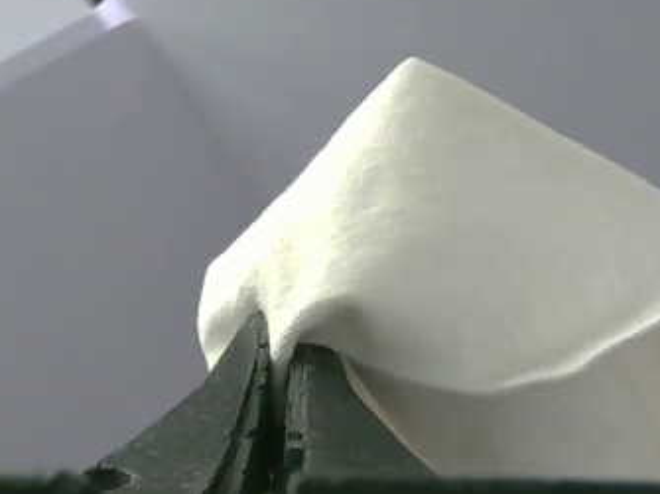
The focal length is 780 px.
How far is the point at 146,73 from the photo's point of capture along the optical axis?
0.879m

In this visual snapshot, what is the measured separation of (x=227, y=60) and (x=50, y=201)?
240 millimetres

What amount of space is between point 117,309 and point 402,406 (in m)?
0.738

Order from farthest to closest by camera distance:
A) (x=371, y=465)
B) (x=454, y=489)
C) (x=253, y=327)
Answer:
(x=253, y=327)
(x=371, y=465)
(x=454, y=489)

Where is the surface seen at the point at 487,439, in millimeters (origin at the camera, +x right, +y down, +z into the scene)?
(34, 41, 167)

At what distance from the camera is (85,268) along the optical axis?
83.1 cm

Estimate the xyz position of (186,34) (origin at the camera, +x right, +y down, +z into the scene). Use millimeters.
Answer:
(-149, -221, 797)

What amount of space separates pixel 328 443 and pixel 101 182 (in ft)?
2.648

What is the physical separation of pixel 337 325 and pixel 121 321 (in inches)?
29.76

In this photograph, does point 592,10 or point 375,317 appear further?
point 592,10

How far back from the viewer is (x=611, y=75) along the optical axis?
599 mm

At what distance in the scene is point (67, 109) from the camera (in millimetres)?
825

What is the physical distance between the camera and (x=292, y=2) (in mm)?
711

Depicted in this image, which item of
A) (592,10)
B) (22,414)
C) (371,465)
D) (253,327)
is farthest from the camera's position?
(22,414)

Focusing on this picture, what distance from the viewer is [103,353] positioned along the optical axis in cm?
83.8

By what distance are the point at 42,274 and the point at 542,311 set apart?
2.365 feet

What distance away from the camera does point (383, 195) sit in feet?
0.507

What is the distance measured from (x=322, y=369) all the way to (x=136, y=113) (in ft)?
2.651

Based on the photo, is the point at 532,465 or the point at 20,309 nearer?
the point at 532,465

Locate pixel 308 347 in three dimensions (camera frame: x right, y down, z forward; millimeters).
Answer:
(-4, 16, 126)

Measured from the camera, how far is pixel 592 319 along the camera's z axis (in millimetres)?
175

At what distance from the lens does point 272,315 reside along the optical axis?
0.138m

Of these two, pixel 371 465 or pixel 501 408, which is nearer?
pixel 371 465
